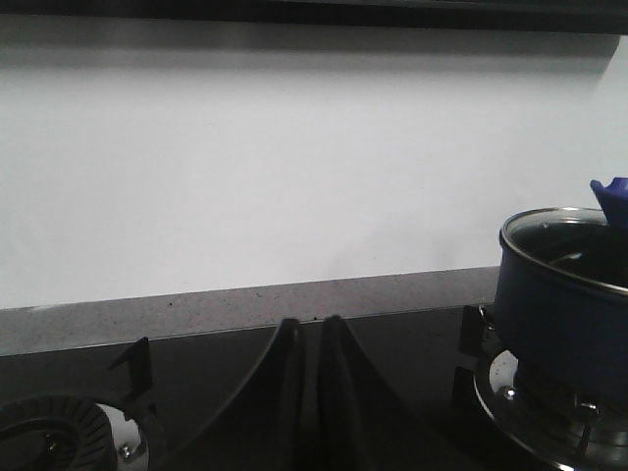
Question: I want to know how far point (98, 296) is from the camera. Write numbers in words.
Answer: fifty-seven centimetres

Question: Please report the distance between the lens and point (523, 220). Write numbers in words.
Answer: forty-two centimetres

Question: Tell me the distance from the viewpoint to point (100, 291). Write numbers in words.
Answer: fifty-six centimetres

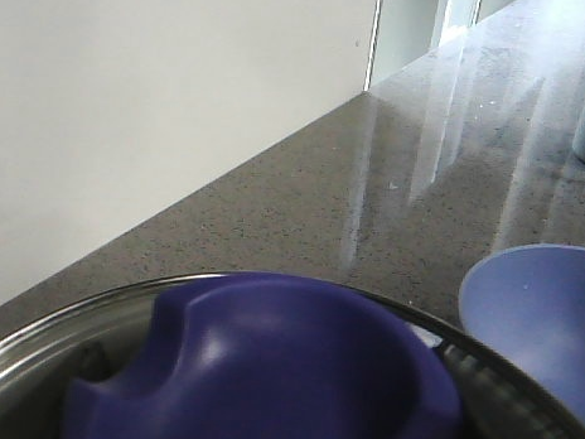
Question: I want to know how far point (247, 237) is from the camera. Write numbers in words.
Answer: forty-eight centimetres

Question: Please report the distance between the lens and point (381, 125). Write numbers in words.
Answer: sixty-seven centimetres

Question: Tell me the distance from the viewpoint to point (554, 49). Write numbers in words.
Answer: ninety-four centimetres

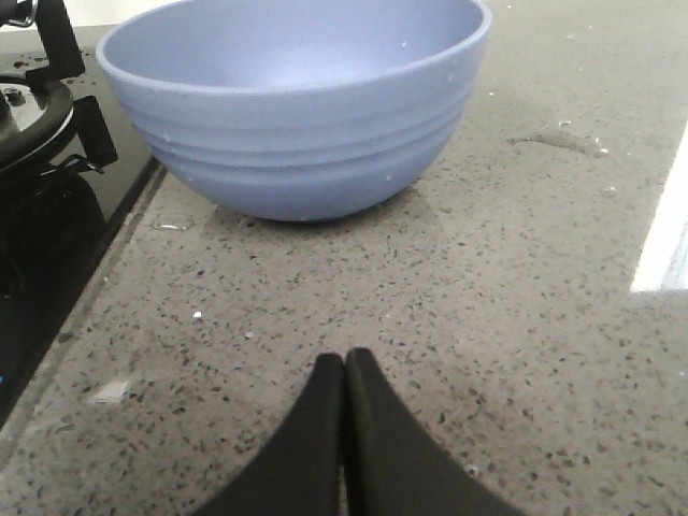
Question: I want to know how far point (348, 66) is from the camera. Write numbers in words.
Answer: thirty centimetres

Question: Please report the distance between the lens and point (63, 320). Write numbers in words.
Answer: nineteen centimetres

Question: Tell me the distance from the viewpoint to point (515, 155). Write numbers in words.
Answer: twenty-six centimetres

